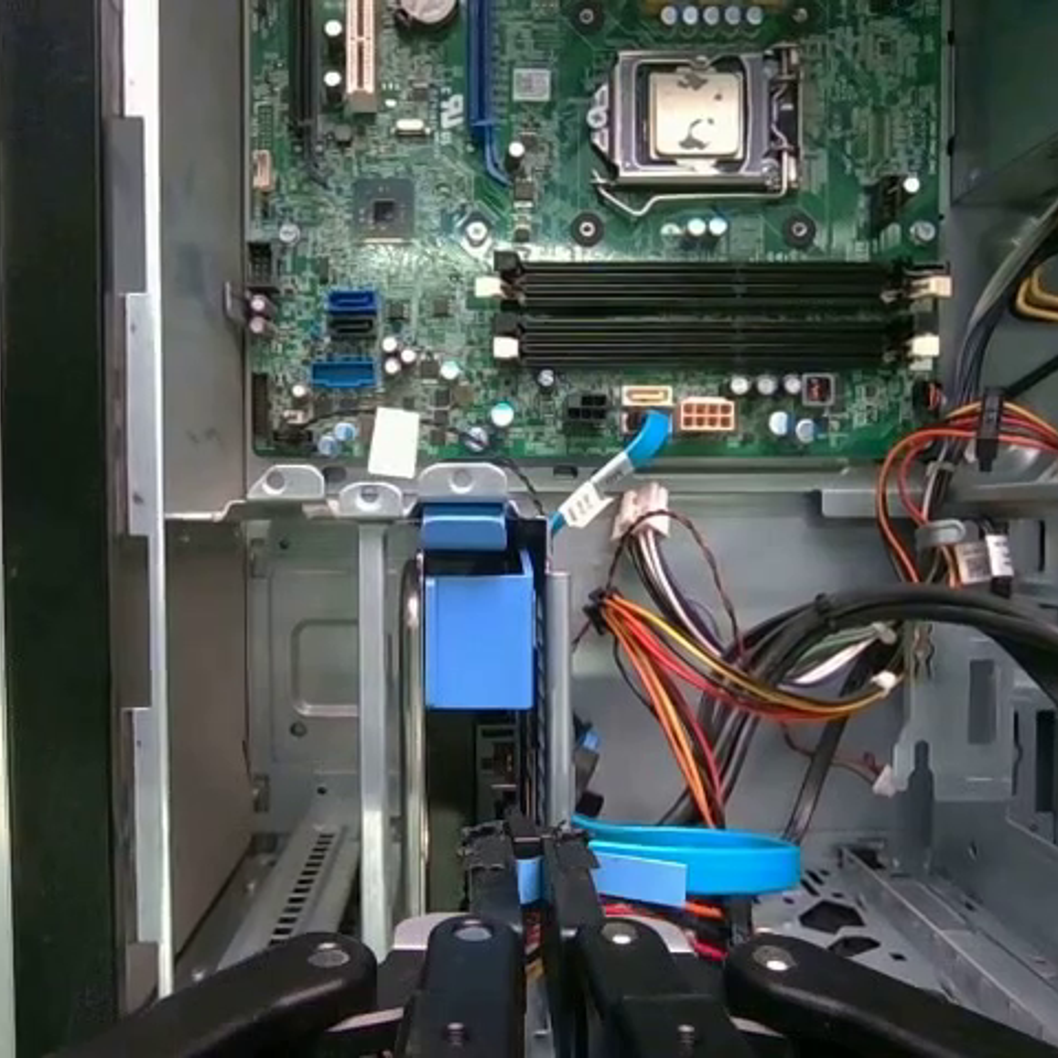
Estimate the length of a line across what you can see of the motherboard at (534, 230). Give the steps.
Physical size ≈ 24.5 cm
Opposite edges: (250, 230), (940, 230)
Size in pixels = 940 - 250 = 690 px
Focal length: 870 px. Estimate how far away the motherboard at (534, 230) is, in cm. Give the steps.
Depth = focal length * physical size / size in pixels = 870 * 24.5 / 690 = 30.9 cm
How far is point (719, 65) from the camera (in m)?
0.304
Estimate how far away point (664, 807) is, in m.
0.327
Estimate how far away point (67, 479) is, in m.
0.155
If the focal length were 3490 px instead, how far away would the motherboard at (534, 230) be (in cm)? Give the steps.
Depth = focal length * physical size / size in pixels = 3490 * 24.5 / 690 = 123.9 cm
